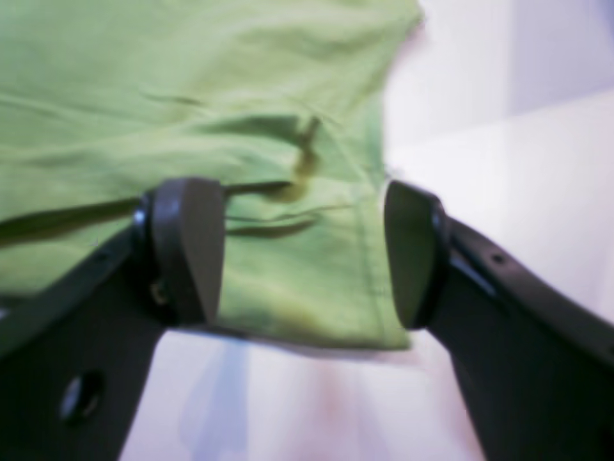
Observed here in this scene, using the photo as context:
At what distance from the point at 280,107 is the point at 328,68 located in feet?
0.147

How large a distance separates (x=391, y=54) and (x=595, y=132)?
0.184m

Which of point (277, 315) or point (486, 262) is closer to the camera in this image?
point (486, 262)

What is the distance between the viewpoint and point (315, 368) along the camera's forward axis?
183 millimetres

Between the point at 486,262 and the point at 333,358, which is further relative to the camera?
the point at 333,358

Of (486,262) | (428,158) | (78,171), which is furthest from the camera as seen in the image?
(428,158)

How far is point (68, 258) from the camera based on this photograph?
0.163 m

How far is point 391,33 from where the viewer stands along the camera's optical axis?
0.802 ft

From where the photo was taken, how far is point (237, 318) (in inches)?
6.95

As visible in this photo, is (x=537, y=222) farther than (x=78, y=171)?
Yes

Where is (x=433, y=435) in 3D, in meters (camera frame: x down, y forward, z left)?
(0.112, 0.192, -0.070)

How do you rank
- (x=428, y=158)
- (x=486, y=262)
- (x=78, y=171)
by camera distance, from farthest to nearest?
(x=428, y=158), (x=78, y=171), (x=486, y=262)

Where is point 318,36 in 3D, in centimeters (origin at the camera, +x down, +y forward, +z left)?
(-12.6, 22.7, -0.8)

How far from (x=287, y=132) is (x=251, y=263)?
0.081 m

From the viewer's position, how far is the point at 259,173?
195 mm

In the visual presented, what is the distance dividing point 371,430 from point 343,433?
15 mm

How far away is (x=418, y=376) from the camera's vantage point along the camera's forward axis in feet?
0.648

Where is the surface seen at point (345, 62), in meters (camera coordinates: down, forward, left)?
(-0.110, 0.229, -0.025)

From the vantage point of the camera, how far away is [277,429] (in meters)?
0.172

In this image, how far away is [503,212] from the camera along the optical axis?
9.39 inches

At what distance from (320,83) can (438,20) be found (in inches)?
4.55

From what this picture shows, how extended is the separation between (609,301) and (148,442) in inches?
11.96

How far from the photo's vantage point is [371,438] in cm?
18.3
